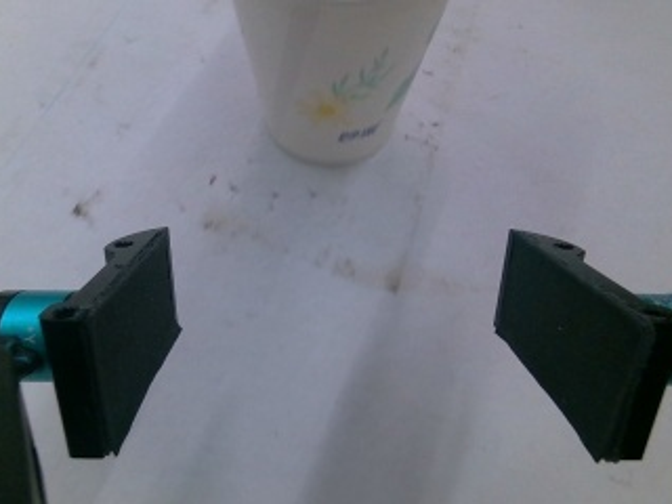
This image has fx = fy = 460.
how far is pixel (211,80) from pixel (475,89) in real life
around 11.4 cm
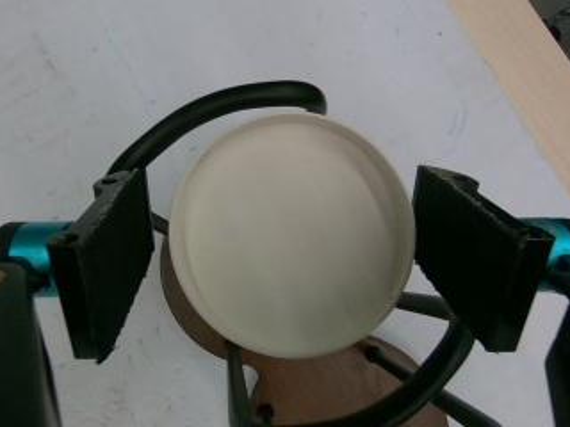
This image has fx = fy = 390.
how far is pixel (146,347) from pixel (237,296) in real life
around 14.8 cm
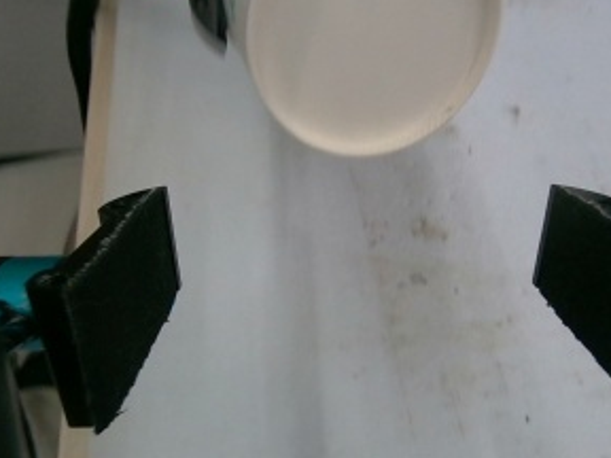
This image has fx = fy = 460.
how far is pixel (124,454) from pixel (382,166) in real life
around 20.0 cm
